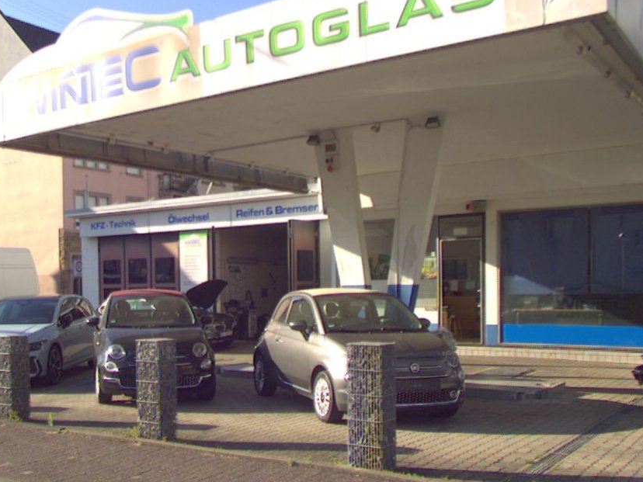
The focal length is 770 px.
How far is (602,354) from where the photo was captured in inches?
625

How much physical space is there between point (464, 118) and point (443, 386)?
5308mm

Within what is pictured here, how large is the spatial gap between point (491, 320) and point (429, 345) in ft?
29.3

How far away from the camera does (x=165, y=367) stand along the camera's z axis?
748 cm

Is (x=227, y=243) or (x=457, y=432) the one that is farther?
(x=227, y=243)

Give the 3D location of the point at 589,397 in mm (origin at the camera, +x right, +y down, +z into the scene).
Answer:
(3442, 2030, 11002)

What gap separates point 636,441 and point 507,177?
9533 millimetres

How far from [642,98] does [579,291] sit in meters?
5.81

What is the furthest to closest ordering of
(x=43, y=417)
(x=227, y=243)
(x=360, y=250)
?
(x=227, y=243) → (x=360, y=250) → (x=43, y=417)

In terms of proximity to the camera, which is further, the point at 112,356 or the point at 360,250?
the point at 360,250

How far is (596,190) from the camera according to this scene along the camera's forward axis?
1657 cm

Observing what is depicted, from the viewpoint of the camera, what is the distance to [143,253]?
23254 millimetres

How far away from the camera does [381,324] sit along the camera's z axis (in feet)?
31.3

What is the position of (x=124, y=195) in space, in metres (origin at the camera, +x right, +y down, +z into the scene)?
(-11.32, -2.65, 43.68)

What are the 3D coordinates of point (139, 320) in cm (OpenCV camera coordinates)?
(-253, 107, 1054)

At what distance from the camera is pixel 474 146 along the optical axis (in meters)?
15.1

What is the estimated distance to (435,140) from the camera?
1212 centimetres

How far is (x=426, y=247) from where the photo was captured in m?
12.3

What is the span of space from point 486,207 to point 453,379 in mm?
9424

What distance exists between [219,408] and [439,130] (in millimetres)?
5269

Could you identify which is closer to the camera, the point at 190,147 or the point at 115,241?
the point at 190,147

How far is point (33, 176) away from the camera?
40496mm

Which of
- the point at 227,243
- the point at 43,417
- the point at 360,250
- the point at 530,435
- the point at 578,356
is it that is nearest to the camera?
the point at 530,435
